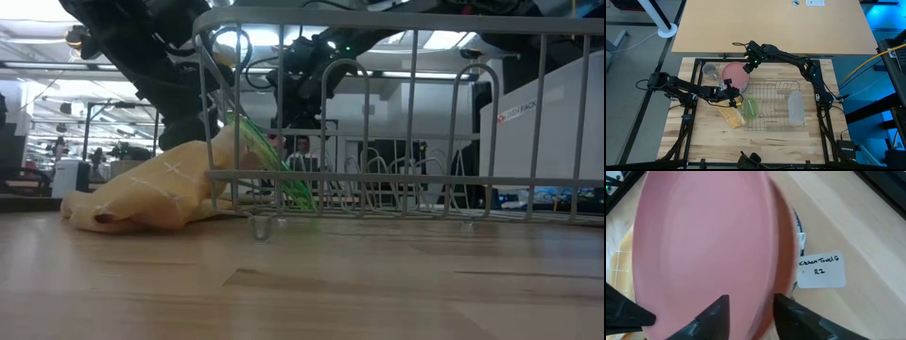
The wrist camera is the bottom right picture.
<question>Is the white label at pixel (821, 268) right of the gripper or left of it? Reply in plain English.</question>
<answer>I'd say right.</answer>
<question>After a 0.04 m push forward along its pointing axis, is the end effector still shy of the white label at pixel (821, 268)? Reply YES or NO.</question>
<answer>YES</answer>
